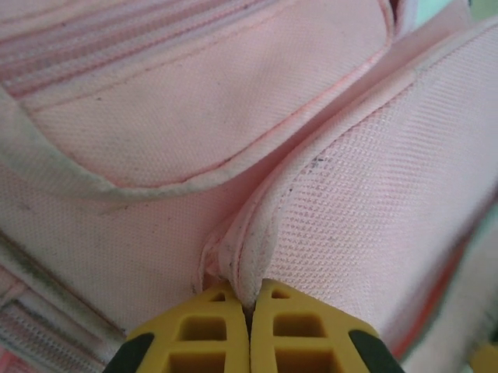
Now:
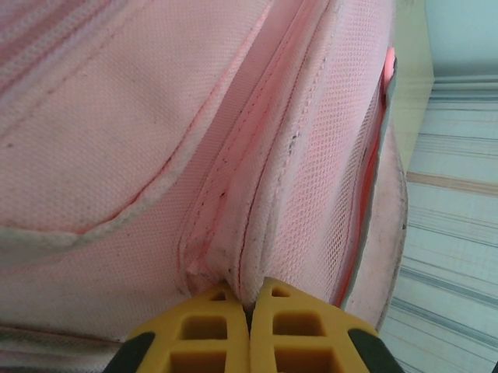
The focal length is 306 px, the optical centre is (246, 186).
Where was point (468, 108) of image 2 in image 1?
out of view
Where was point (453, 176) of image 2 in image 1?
out of view
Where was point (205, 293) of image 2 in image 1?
on the gripper
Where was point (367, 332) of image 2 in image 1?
on the gripper
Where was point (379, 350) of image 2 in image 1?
on the gripper
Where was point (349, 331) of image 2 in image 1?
on the gripper
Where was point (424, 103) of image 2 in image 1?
out of view
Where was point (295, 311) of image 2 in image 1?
on the gripper
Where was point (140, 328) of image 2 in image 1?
on the gripper
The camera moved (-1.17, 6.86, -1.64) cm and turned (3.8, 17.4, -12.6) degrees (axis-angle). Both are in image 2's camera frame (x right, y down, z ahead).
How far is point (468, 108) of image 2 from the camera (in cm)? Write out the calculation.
Match in image 1: out of view, so can't triangulate
Depth ≈ 72.8 cm
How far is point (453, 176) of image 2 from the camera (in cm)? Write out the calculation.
Match in image 1: out of view, so can't triangulate
Depth ≈ 69.3 cm
